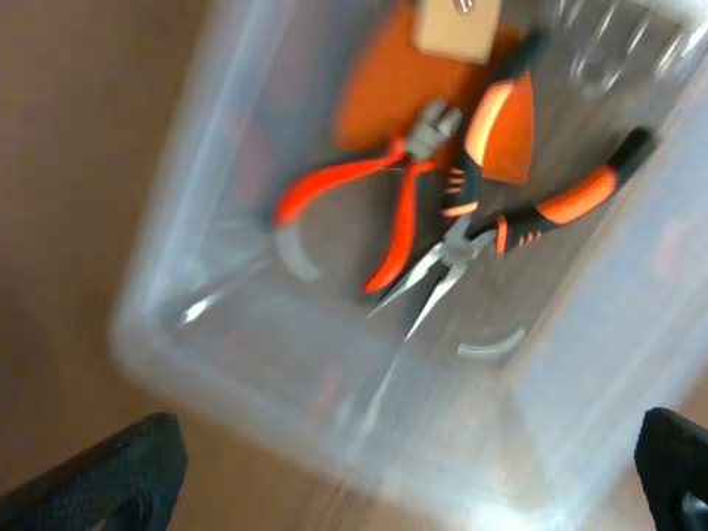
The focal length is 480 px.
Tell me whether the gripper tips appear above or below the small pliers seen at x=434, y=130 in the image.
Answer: Below
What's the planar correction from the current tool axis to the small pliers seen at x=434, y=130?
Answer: Right by 0.4 inches and up by 1.2 inches
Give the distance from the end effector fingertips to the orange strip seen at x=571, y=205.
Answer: 6.4 inches
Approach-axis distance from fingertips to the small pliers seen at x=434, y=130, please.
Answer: 6.1 inches
